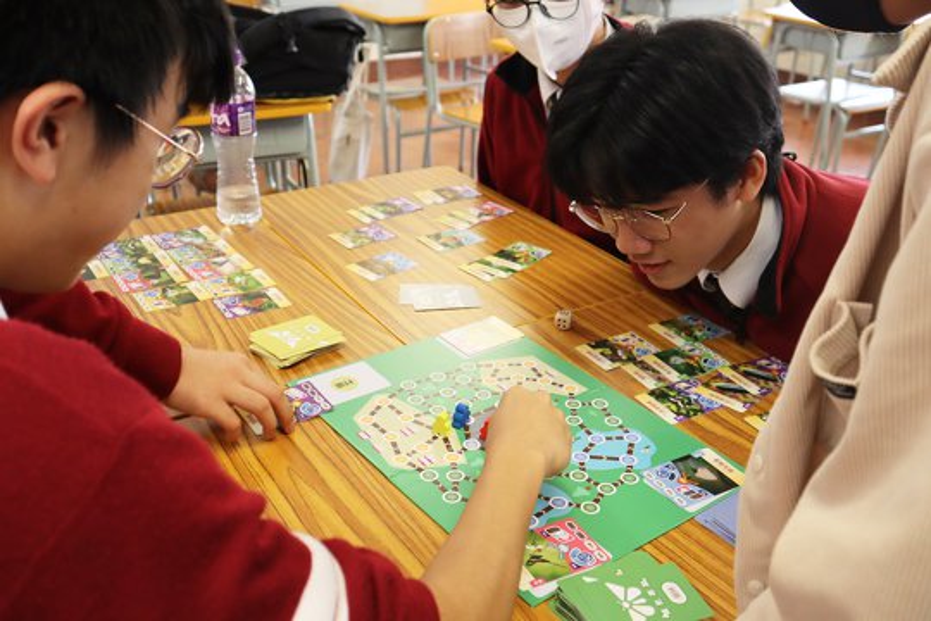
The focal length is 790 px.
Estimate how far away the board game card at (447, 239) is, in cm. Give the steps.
Edge pixels: (423, 244), (479, 234)
Physical size ≈ 12.1 cm
Size in the image = sqrt((479 - 423)^2 + (244 - 234)^2) = 57 px
Depth = focal length * physical size / size in the image = 790 * 12.1 / 57 = 167.7 cm
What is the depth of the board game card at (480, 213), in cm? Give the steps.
Edge pixels: (448, 217), (512, 211)
Physical size ≈ 15.1 cm
Size in the image = sqrt((512 - 448)^2 + (217 - 211)^2) = 64 px
Depth = focal length * physical size / size in the image = 790 * 15.1 / 64 = 186.4 cm
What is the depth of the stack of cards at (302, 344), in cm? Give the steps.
Edge pixels: (254, 353), (336, 329)
Physical size ≈ 13.7 cm
Size in the image = sqrt((336 - 254)^2 + (353 - 329)^2) = 85 px
Depth = focal length * physical size / size in the image = 790 * 13.7 / 85 = 127.3 cm
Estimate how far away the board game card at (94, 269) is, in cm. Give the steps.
Edge pixels: (82, 274), (109, 275)
Physical size ≈ 5.2 cm
Size in the image = sqrt((109 - 82)^2 + (275 - 274)^2) = 27 px
Depth = focal length * physical size / size in the image = 790 * 5.2 / 27 = 152.1 cm
